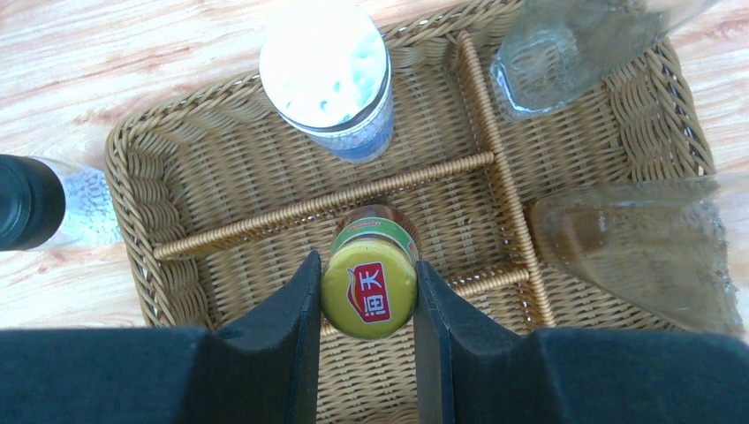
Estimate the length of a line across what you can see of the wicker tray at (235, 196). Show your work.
Real size ≈ 41.4 cm
Edges: (108, 166), (712, 166)
Size in the image = 712 − 108 = 604 px
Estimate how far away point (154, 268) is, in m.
0.272
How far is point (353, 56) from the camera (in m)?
0.164
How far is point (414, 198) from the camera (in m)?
0.314
